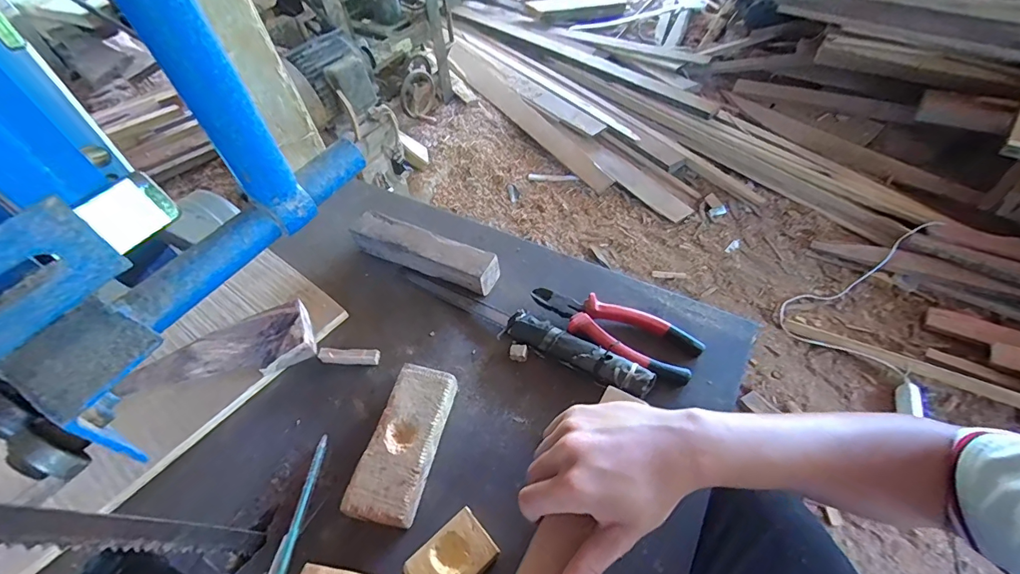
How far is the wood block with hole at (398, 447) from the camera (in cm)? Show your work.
Edge pixels: (426, 367), (373, 522)
Actual size across the view: about 15.2 cm
Size in the image = sqrt((426 - 373)^2 + (522 - 367)^2) = 164 px
Focal length: about 440 px
Depth = focal length * actual size / size in the image = 440 * 15.2 / 164 = 40.8 cm
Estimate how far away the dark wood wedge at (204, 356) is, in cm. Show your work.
Edge pixels: (114, 393), (311, 320)
Actual size across the view: about 21.9 cm
Size in the image = sqrt((311 - 114)^2 + (393 - 320)^2) = 210 px
Depth = focal length * actual size / size in the image = 440 * 21.9 / 210 = 45.9 cm
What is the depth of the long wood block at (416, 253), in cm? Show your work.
Edge pixels: (352, 224), (498, 279)
Actual size across the view: about 19.5 cm
Size in the image = sqrt((498 - 352)^2 + (279 - 224)^2) = 156 px
Depth = focal length * actual size / size in the image = 440 * 19.5 / 156 = 55.0 cm
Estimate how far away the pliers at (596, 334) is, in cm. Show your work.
Edge pixels: (530, 293), (691, 373)
Actual size across the view: about 19.6 cm
Size in the image = sqrt((691 - 530)^2 + (373 - 293)^2) = 180 px
Depth = focal length * actual size / size in the image = 440 * 19.6 / 180 = 47.9 cm
